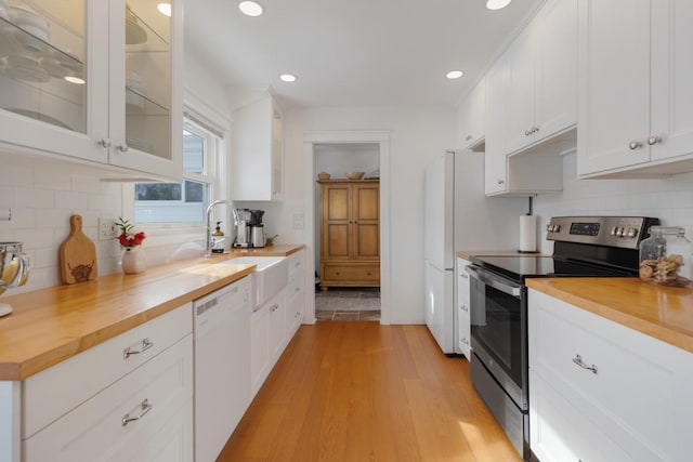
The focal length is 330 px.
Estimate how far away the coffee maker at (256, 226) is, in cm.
318.9
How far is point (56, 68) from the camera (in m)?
1.033
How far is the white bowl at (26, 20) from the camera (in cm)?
95.3
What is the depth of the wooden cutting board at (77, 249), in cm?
141.0
